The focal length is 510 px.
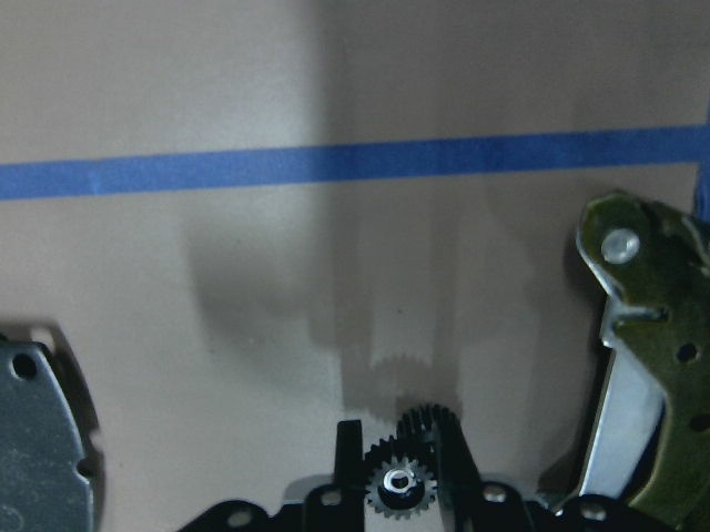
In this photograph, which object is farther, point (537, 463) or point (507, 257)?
point (537, 463)

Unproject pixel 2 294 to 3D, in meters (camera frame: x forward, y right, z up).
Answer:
(0.145, -0.101, -0.008)

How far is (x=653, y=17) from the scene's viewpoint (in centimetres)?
12.2

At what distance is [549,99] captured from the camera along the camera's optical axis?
0.423 feet

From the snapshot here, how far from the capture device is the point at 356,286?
14.7 cm

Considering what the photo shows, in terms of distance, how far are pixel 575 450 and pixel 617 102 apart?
4.37 inches

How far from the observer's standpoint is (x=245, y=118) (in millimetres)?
129

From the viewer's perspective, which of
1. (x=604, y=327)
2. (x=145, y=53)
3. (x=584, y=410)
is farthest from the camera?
(x=584, y=410)

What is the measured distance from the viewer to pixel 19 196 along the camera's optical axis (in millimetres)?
135

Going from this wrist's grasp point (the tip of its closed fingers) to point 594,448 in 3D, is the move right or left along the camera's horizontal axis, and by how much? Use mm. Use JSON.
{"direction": "right", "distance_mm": 61}

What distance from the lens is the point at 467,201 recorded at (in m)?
0.138

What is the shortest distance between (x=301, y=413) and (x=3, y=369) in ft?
0.279

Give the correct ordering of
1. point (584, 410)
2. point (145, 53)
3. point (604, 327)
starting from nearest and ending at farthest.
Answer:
point (145, 53)
point (604, 327)
point (584, 410)

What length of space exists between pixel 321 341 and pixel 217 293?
33mm

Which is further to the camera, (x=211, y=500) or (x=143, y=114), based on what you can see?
(x=211, y=500)

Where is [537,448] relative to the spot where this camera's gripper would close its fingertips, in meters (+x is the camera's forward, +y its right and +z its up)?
(0.009, 0.047, -0.002)

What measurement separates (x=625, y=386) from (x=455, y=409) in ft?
0.164

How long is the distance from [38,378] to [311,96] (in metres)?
0.109

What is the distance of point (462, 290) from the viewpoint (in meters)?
0.148

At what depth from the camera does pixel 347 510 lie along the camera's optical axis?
109mm

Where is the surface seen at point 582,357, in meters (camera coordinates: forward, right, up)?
(0.157, 0.068, -0.028)

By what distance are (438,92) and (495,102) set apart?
0.015m

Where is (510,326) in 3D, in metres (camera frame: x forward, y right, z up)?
(0.152, 0.045, -0.018)

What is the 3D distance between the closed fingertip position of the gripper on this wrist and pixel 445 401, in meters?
0.022

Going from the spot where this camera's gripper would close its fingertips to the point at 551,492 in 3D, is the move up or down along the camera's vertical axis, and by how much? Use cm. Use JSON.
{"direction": "down", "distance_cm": 2.0}

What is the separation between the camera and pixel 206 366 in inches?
6.11

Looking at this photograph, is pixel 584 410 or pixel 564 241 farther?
pixel 584 410
